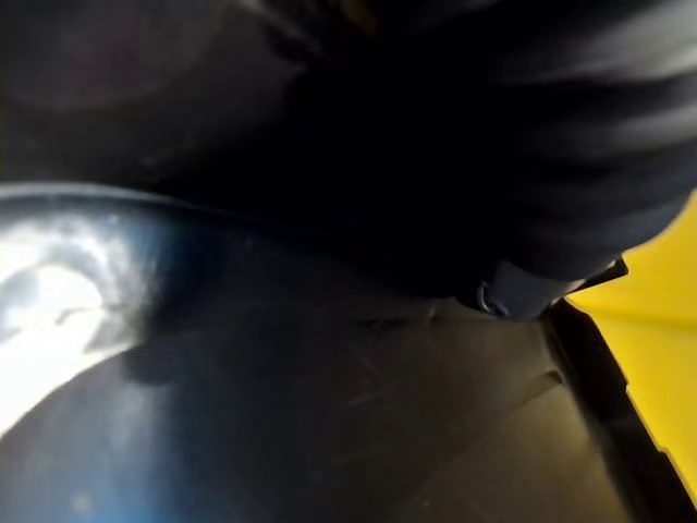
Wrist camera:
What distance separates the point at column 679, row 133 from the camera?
The estimated depth of the point at column 679, row 133 from the camera is 6.6 centimeters.
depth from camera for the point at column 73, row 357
Seen from the camera, the point at column 73, row 357 lies at a depth of 6.8 centimeters.
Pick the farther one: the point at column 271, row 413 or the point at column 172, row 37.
Comparing the point at column 172, row 37 and the point at column 271, row 413, the more distant object is the point at column 271, row 413.
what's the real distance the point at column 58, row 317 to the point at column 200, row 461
A string stretched from the point at column 58, row 317 to the point at column 200, row 461 would measure 4.1 centimeters.
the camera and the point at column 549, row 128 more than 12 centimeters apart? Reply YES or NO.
NO.
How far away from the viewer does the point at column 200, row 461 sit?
The camera sees the point at column 200, row 461 at a depth of 7.2 centimeters.
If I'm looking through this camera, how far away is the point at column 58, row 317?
Along the camera's viewing axis, the point at column 58, row 317 is 6.9 centimeters out.
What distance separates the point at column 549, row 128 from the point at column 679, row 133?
The 3D distance between the point at column 549, row 128 and the point at column 679, row 133 comes to 2.4 centimeters.
